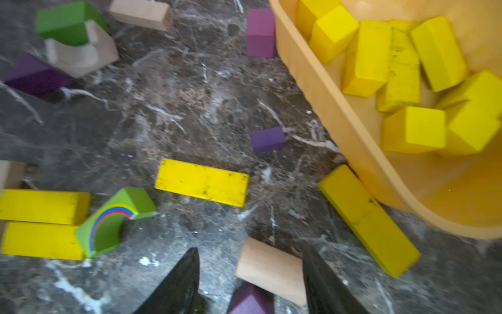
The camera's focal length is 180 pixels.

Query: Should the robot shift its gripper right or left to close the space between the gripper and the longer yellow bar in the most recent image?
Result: Left
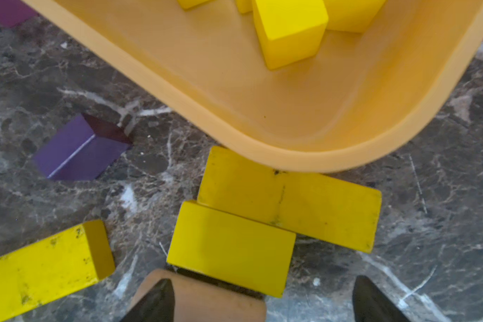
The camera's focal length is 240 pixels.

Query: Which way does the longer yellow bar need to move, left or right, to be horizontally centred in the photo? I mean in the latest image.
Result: Left
